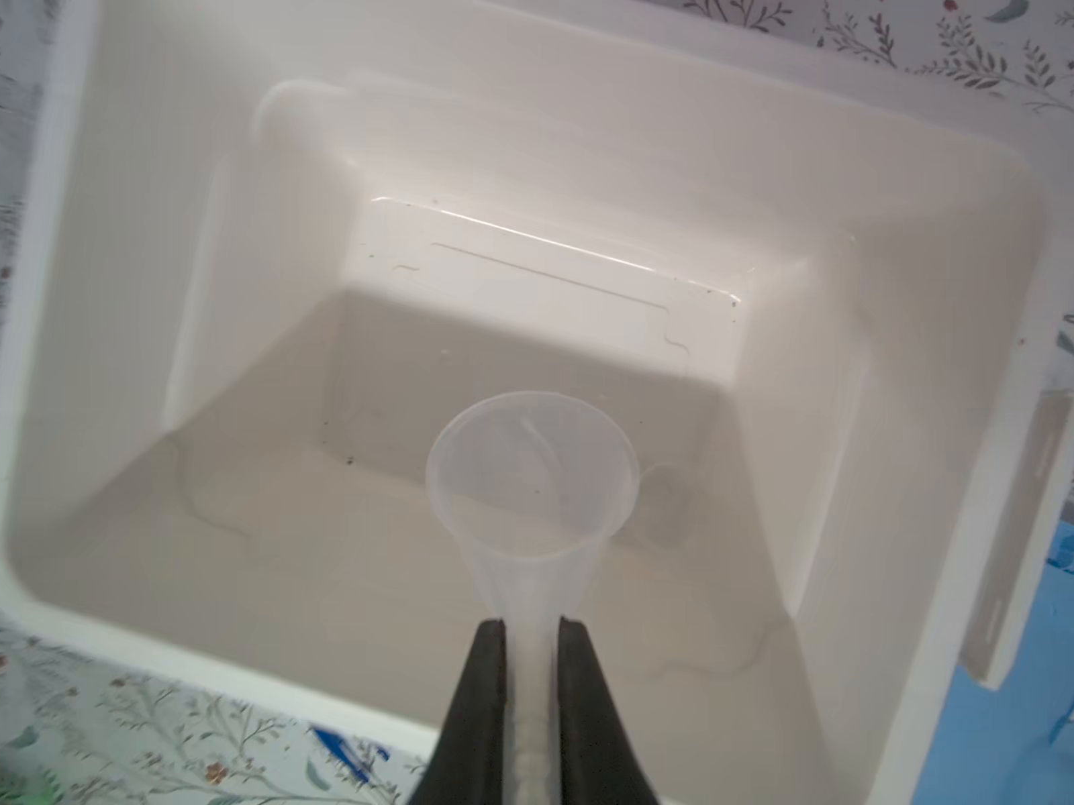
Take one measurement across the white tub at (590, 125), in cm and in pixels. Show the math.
Physical size: about 32.4 cm
Edges: (13, 282), (1019, 475)
Size in the image = sqrt((1019 - 13)^2 + (475 - 282)^2) = 1024 px
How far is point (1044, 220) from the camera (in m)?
0.135
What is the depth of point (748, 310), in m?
0.299
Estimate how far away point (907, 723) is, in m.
0.143
